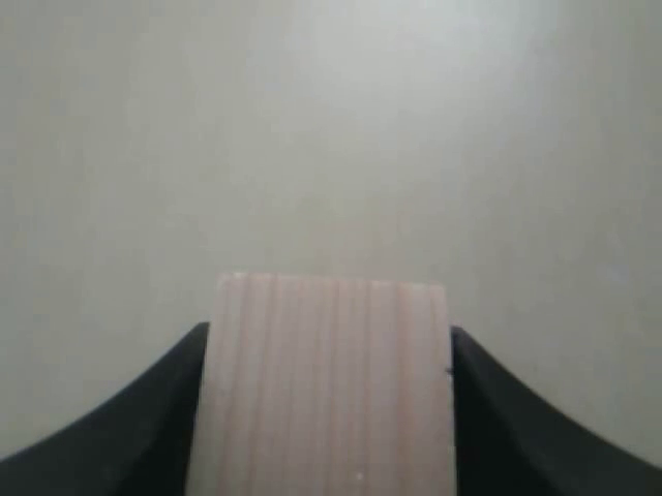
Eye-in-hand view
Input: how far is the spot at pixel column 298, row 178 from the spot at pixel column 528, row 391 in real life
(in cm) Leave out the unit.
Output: 26.3
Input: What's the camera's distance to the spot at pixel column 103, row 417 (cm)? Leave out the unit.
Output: 7.7
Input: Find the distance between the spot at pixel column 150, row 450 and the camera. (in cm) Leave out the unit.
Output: 7.1
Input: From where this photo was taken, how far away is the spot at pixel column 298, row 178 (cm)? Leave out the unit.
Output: 33.9
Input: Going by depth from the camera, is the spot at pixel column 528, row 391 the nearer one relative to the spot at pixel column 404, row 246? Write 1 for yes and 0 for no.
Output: 1
